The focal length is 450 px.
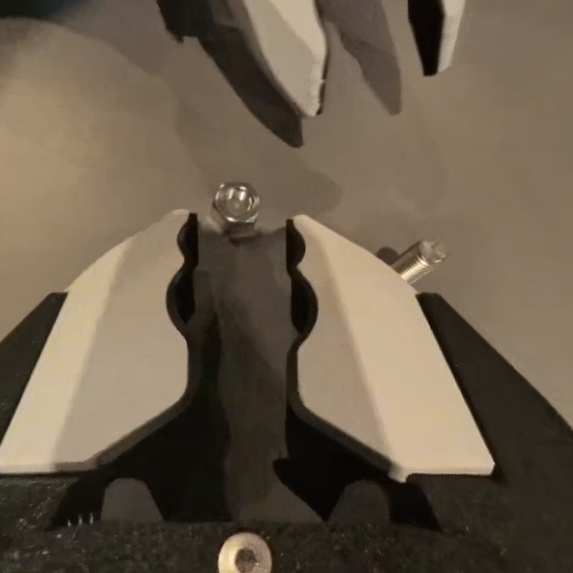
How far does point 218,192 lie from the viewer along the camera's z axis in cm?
15.9

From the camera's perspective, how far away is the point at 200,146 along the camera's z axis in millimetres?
171

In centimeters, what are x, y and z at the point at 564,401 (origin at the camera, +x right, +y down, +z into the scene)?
(10.0, 4.0, 17.7)

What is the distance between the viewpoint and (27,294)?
0.137 m

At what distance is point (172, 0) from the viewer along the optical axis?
0.624 ft

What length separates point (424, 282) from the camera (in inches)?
7.04

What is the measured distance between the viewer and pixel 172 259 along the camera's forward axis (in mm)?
101

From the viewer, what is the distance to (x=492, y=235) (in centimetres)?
19.5

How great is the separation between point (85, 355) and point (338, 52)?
7.39 inches

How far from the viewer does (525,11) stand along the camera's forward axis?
25.2 cm

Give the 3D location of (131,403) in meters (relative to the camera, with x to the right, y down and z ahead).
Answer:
(-0.024, 0.018, 0.070)

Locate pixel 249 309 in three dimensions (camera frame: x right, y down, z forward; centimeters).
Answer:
(-1.4, 0.7, 15.6)

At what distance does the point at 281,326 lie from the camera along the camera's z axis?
0.157m
